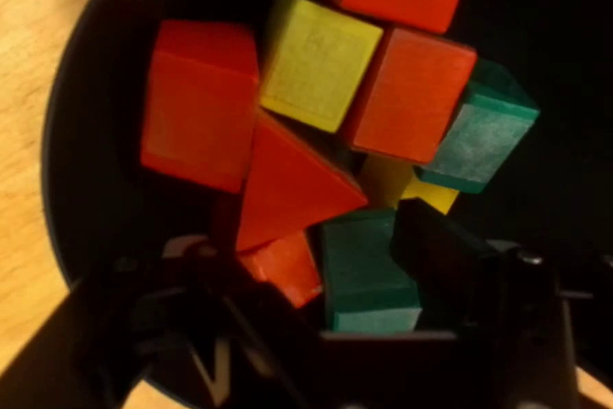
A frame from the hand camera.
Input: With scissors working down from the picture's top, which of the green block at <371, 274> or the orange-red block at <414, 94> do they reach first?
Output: the orange-red block
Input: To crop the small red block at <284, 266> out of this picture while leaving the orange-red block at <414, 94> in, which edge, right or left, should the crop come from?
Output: left
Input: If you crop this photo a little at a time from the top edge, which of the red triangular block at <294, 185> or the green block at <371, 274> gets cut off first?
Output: the red triangular block
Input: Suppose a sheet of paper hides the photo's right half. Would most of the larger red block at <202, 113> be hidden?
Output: no
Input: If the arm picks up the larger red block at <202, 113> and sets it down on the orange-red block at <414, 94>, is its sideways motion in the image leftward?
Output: no
